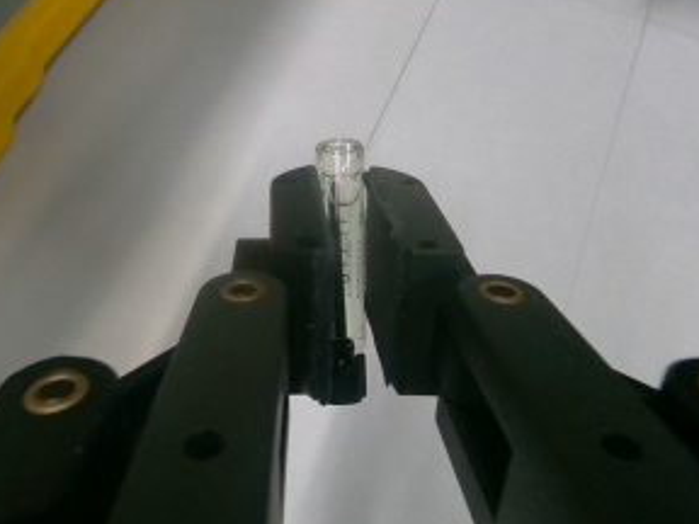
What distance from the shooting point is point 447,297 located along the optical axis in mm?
86

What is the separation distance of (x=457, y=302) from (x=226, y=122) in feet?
0.528

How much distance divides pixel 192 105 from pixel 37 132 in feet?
0.209

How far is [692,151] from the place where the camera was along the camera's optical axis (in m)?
0.230

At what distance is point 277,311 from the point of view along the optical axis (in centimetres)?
7.5

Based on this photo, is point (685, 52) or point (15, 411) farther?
point (685, 52)

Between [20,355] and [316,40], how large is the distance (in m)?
0.175

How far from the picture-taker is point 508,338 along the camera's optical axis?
7.2 cm

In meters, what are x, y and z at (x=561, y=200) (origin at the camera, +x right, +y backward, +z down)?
(0.083, -0.215, -0.024)

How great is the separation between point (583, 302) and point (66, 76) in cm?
22.7

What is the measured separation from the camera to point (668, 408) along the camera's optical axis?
0.068 m

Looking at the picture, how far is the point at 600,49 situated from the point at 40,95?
0.247 meters

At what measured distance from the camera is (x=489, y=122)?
0.225 metres

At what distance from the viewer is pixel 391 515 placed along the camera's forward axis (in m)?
0.167

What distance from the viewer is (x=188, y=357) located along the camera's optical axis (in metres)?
0.065

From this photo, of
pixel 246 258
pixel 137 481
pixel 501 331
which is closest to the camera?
pixel 137 481

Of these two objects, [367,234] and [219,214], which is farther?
[219,214]

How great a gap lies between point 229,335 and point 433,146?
0.167 meters

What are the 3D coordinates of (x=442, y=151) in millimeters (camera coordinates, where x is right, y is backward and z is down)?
(37, -218, -45)

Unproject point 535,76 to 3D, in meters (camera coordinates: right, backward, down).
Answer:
(0.081, -0.237, -0.081)

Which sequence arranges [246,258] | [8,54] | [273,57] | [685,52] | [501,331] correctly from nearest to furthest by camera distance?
[501,331] < [246,258] < [8,54] < [273,57] < [685,52]

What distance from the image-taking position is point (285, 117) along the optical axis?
0.711ft

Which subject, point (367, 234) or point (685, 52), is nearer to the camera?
point (367, 234)
